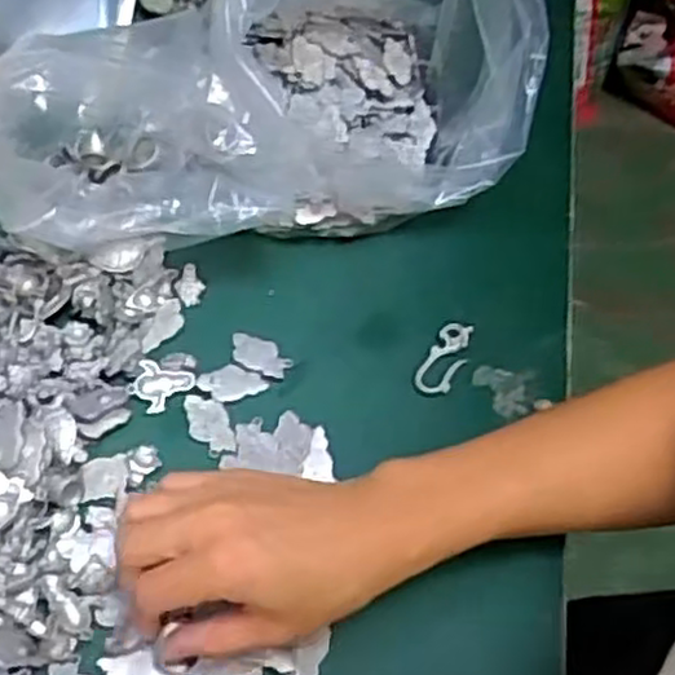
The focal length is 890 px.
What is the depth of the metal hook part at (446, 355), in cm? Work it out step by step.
Edge pixels: (466, 324), (425, 396)
True size: about 4.7 cm
Size in the image = sqrt((466 - 425)^2 + (396 - 324)^2) = 83 px
Depth = focal length * true size / size in the image = 890 * 4.7 / 83 = 50.4 cm
